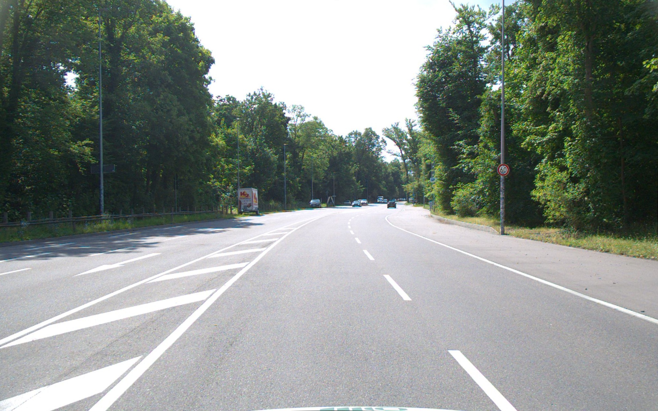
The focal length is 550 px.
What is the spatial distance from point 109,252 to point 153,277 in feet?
19.5

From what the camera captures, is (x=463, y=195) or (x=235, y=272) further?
(x=463, y=195)

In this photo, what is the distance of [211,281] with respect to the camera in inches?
405

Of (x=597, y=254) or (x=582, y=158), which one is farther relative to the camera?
(x=582, y=158)

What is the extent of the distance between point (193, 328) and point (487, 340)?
3.44 meters

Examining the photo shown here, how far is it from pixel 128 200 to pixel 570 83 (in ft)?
109

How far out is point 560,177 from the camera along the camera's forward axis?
23.6 m

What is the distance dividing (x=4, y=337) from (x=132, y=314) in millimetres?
1571

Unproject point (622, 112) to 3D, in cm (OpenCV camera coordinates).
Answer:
(1307, -387, 2511)

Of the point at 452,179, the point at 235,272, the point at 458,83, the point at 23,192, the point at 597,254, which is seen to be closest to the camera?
the point at 235,272

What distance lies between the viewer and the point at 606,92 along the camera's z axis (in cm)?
2369

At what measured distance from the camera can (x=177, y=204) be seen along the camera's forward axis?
44.8 metres

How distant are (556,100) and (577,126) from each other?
5.06 m

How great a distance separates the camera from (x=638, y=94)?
23.3 m

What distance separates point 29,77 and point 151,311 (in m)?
25.5

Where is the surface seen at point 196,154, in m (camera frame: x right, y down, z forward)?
(-10.60, -3.47, 42.44)

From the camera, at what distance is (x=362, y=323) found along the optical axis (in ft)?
23.1

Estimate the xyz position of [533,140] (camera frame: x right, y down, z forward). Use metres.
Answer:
(9.33, -2.75, 25.88)

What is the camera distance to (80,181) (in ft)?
113

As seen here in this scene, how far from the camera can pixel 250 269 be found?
12.3 metres

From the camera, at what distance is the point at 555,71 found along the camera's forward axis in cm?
2442

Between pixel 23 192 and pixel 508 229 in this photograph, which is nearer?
pixel 508 229

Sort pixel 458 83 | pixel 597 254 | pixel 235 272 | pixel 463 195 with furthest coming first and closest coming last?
pixel 458 83
pixel 463 195
pixel 597 254
pixel 235 272
